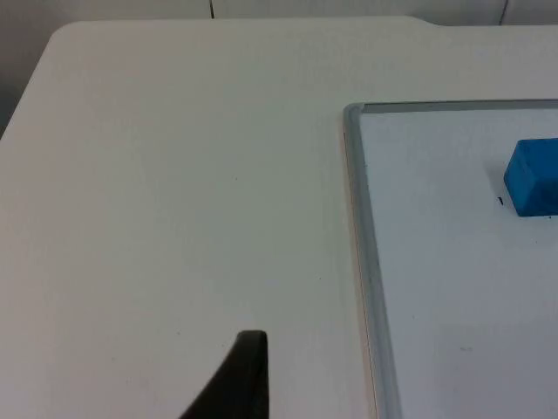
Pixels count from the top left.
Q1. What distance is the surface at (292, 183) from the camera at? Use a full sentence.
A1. From where the picture was taken, the surface at (292, 183) is about 52.5 centimeters away.

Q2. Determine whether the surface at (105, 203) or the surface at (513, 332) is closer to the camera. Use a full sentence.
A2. Of the two, the surface at (105, 203) and the surface at (513, 332), the one nearest the camera is the surface at (513, 332).

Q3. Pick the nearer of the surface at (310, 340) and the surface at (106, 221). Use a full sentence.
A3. Between the surface at (310, 340) and the surface at (106, 221), the lens is nearest to the surface at (310, 340).

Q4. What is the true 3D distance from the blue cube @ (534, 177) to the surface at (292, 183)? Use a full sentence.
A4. The real-world distance between the blue cube @ (534, 177) and the surface at (292, 183) is approximately 21.4 centimeters.

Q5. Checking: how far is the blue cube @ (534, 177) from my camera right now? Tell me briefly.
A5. The camera depth at the blue cube @ (534, 177) is 45.5 centimeters.

